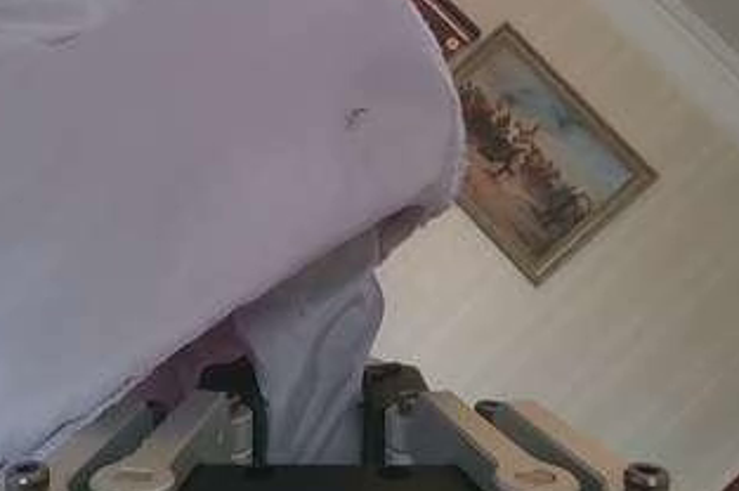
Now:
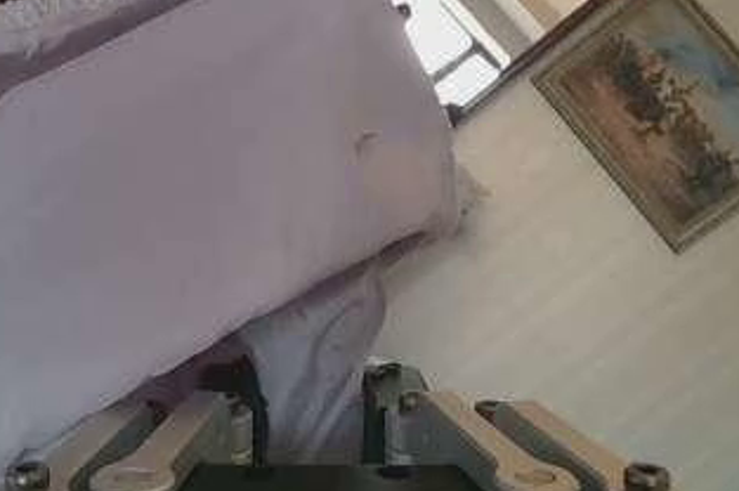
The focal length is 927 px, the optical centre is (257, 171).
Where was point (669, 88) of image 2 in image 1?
[516, 130]
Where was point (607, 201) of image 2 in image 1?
[469, 241]
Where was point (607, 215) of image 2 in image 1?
[470, 255]
